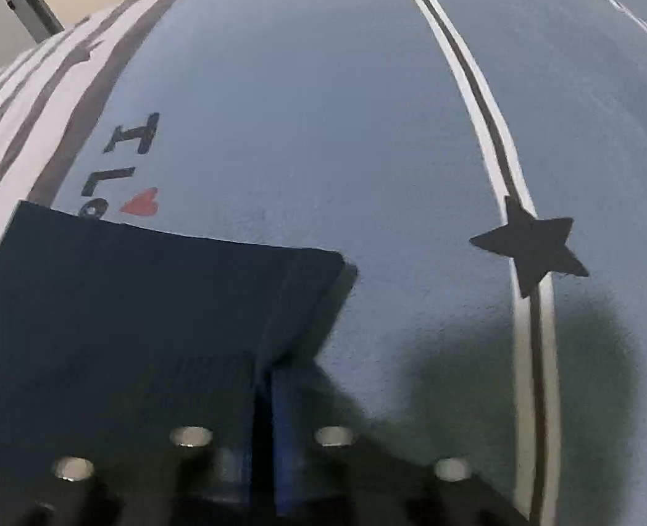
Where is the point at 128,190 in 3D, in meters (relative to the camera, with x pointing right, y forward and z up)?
(-0.092, 0.162, 0.035)

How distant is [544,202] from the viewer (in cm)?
11.7

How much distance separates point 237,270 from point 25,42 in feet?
7.524

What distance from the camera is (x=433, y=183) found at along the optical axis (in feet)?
0.424

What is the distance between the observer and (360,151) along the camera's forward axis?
0.469 ft

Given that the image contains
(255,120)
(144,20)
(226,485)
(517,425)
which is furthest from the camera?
(144,20)

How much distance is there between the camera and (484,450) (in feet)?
0.283

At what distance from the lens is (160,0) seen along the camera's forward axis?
1.056 ft

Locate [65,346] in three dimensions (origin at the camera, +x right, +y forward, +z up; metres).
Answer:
(-0.097, 0.119, -0.033)

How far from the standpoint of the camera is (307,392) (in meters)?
0.095

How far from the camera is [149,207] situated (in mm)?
153

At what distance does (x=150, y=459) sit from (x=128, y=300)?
85 millimetres

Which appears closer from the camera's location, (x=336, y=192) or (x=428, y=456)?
(x=428, y=456)

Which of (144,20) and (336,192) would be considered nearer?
(336,192)

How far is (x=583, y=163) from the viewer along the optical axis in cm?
12.2

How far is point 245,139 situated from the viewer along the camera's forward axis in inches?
6.31

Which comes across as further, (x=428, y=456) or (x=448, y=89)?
(x=448, y=89)

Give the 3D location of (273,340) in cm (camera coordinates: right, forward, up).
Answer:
(-1.5, 11.2, -2.3)

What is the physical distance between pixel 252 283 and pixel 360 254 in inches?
1.49

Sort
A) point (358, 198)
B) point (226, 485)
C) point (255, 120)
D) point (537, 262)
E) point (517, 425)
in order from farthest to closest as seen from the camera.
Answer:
point (255, 120) > point (358, 198) > point (537, 262) > point (517, 425) > point (226, 485)

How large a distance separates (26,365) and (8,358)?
0.012 metres

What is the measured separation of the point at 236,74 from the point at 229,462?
7.70 inches

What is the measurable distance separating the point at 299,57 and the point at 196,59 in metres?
0.078
